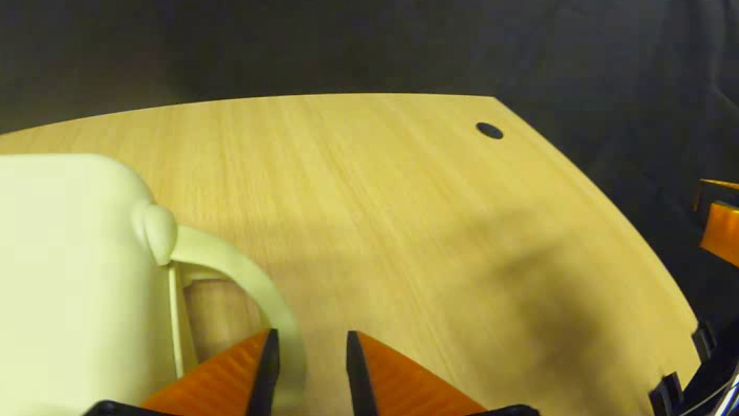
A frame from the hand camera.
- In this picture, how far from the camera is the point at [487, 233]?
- 0.387 m
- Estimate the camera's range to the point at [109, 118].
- 0.383 m
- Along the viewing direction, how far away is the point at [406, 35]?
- 0.482 m
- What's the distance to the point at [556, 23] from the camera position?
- 0.442 m
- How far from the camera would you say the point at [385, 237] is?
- 0.353 m
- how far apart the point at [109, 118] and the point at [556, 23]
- 0.765 m
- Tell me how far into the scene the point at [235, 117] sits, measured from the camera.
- 0.445 m
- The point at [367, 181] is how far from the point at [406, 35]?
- 0.296 m
